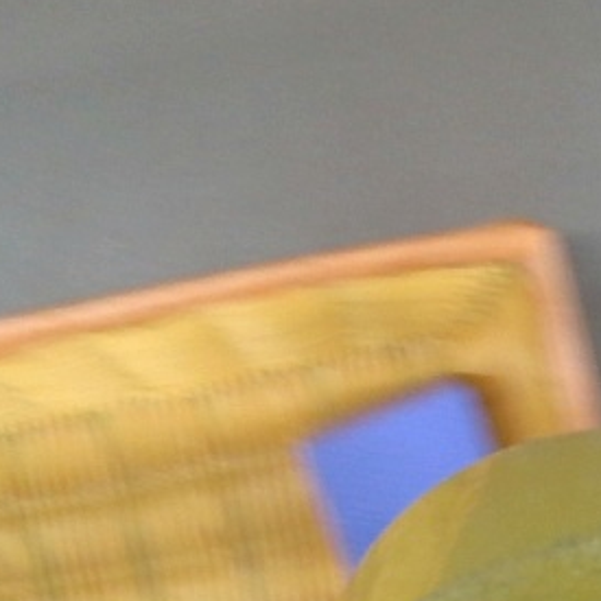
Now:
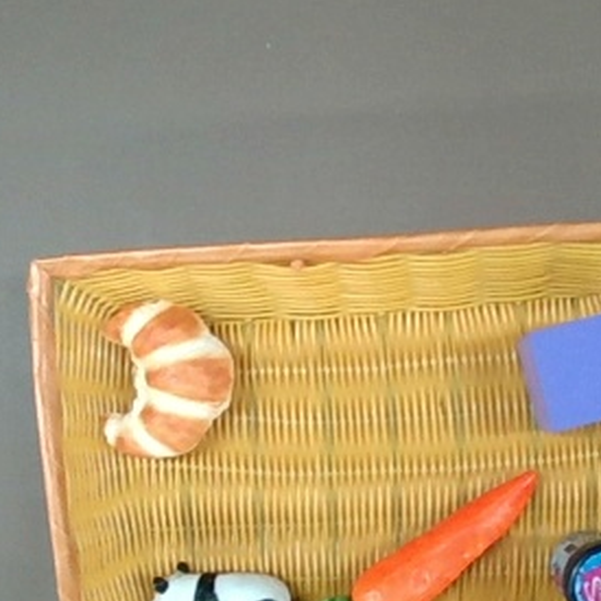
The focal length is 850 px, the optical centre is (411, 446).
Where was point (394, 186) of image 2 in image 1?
[83, 200]
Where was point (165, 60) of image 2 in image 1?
out of view
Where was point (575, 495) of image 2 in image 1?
out of view
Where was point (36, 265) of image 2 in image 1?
out of view
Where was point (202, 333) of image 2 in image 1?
out of view
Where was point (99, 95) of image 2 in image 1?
out of view
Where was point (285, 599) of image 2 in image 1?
out of view
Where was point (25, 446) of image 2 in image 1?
out of view
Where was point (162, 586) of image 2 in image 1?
out of view
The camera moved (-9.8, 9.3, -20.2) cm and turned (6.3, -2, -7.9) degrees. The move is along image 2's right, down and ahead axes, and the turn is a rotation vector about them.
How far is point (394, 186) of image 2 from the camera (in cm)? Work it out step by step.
In image 1: (83, 200)
Lens distortion: small
With the camera's turn undone = (83, 200) rotated by (-6.3, 2, 7.9) degrees = (154, 262)
Parallax in x = 154 - 394 = -240 px
Pixels from centre = 154 - 411 = -257 px
Depth = (focal length * move right - pixels from centre * move ahead) / parallax = (850 * (-9.8) - (-257) * (-20.2)) / (-240) = (-8330 - 5191.4) / (-240) = -13521.4 / (-240) = 56.3 cm
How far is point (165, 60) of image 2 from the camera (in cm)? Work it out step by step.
In image 1: out of view, so can't triangulate
Estimated depth ~ 56.2 cm
